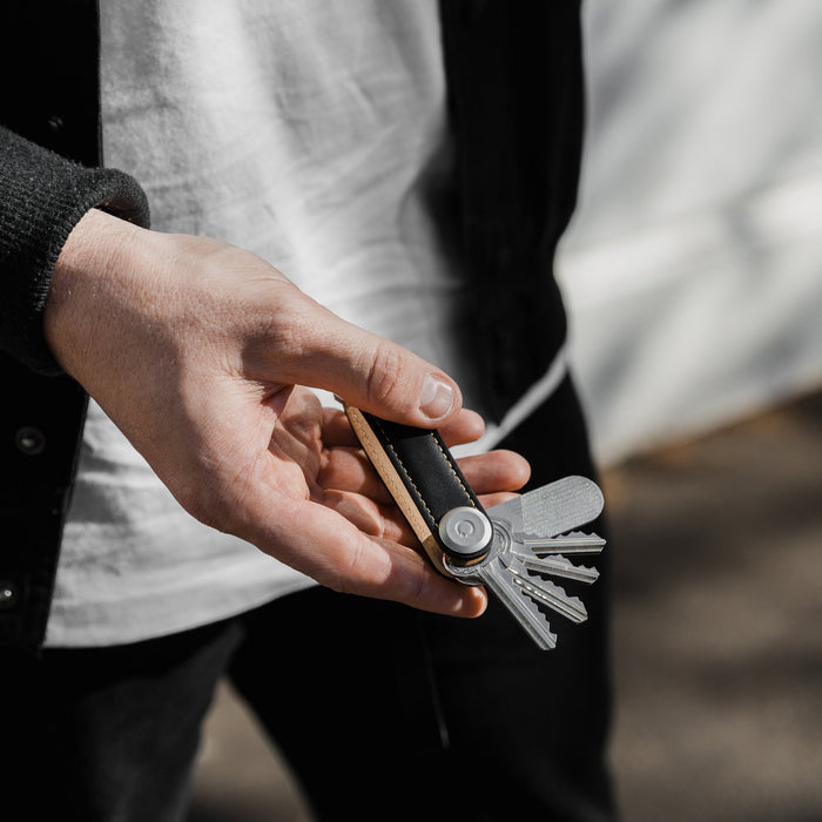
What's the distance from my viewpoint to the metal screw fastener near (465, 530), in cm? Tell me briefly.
The camera sees the metal screw fastener near (465, 530) at a depth of 58.6cm.
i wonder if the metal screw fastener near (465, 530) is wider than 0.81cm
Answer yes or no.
Yes.
